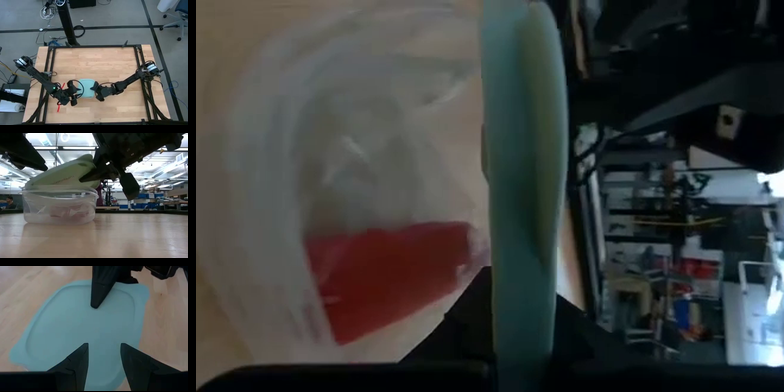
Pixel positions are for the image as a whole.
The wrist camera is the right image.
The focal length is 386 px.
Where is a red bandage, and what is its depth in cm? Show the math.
Position in the image: (384, 285)
Endpoints: (319, 292), (463, 268)
Size in the image = √((463 − 319)² + (292 − 268)²) = 146 px
Actual size ≈ 7.7 cm
Distance = focal length × actual size ÷ size in the image = 386 × 7.7 ÷ 146 = 20.4 cm
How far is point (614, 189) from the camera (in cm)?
420.4
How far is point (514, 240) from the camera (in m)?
0.068
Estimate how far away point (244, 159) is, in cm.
14.3
